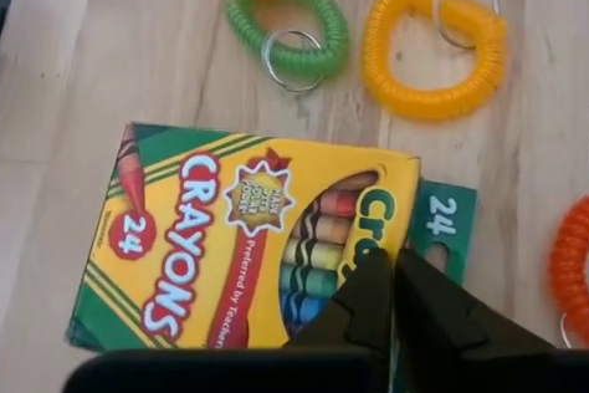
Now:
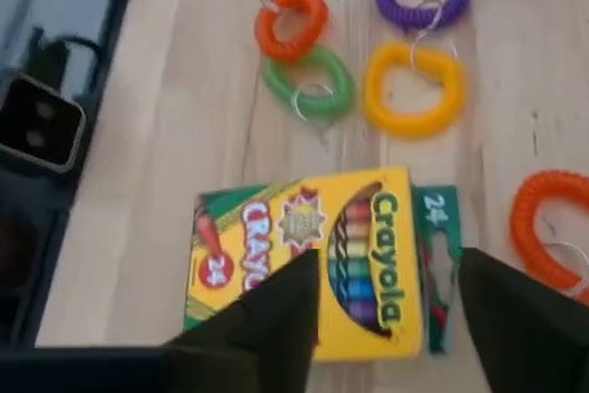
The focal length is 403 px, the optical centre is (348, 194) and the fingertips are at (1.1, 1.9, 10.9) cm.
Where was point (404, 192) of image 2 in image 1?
[406, 195]
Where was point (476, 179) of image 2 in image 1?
[505, 183]
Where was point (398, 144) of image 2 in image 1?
[404, 128]
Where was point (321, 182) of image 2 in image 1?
[296, 150]
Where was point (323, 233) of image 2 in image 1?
[285, 223]
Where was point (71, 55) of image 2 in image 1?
out of view
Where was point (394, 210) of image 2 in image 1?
[387, 218]
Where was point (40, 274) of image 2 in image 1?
out of view
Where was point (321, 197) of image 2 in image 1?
[292, 172]
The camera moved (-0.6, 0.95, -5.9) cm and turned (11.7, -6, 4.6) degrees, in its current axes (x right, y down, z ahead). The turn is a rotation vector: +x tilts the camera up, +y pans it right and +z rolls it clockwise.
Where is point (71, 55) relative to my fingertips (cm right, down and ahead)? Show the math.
Match in image 1: out of view, so can't triangulate
Estimated depth ≈ 26.1 cm
Right of the camera ≈ -18.2 cm
Down from the camera ≈ -9.1 cm
From the fingertips = (right, down, depth) − fingertips = (-18.2, -9.1, 26.1) − (1.1, 1.9, 10.9) = (-19.3, -11.0, 15.2) cm
Between the fingers? no
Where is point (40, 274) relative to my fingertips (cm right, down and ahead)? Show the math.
Match in image 1: out of view, so can't triangulate
Estimated depth ≈ 22.7 cm
Right of the camera ≈ -17.6 cm
Down from the camera ≈ 4.6 cm
From the fingertips = (right, down, depth) − fingertips = (-17.6, 4.6, 22.7) − (1.1, 1.9, 10.9) = (-18.7, 2.7, 11.8) cm
Between the fingers? no
